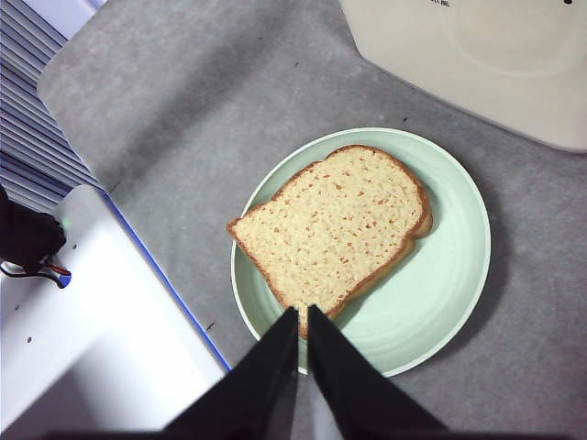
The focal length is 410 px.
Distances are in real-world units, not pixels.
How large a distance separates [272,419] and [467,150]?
0.304 metres

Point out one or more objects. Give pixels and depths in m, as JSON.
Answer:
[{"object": "plate", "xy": [449, 285], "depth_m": 0.294}, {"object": "bread", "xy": [335, 225], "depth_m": 0.318}]

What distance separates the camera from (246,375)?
8.2cm

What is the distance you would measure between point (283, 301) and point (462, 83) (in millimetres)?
204

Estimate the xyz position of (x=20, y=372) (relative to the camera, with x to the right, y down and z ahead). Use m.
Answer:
(-0.289, 0.159, 0.427)

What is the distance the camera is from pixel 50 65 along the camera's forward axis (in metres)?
0.661

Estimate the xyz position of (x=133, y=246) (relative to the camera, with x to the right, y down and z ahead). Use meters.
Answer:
(-0.175, 0.029, 0.434)

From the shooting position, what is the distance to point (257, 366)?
0.086 meters

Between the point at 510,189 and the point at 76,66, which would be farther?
the point at 76,66

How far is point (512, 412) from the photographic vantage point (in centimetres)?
25.3

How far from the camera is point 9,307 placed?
47.2cm

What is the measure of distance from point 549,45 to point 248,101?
30.6cm

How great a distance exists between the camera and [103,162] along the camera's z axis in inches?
20.17

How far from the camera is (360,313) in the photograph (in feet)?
1.019

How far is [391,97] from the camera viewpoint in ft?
1.252

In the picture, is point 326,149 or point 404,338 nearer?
point 404,338

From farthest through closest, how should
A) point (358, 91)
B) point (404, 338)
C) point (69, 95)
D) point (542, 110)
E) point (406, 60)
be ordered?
point (69, 95) → point (358, 91) → point (406, 60) → point (404, 338) → point (542, 110)

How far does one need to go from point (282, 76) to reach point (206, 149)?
114 millimetres
